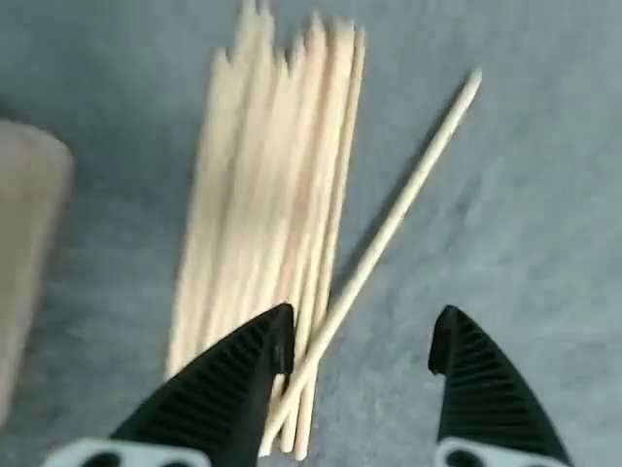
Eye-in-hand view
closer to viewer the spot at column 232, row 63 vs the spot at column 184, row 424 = spot at column 184, row 424
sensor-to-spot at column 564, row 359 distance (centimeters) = 19.8
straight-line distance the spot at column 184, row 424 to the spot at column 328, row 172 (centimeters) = 14.0
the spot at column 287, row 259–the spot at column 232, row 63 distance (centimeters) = 9.7
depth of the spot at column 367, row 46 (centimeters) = 21.1
